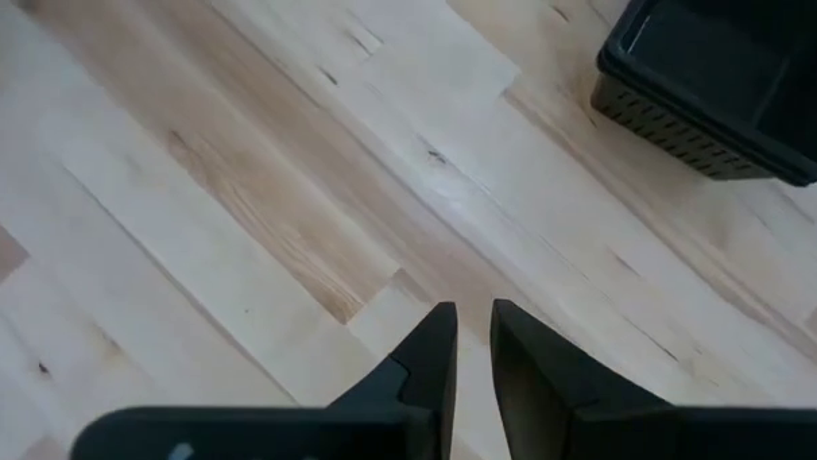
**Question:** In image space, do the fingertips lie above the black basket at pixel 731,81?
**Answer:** No.

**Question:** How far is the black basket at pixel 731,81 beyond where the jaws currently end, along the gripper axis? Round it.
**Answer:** Roughly 18 centimeters ahead of the tips.

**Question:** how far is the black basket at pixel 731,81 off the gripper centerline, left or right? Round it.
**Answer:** Something like 17 centimeters right.

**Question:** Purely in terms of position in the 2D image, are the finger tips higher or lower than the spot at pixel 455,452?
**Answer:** The finger tips are higher in the 2D image.

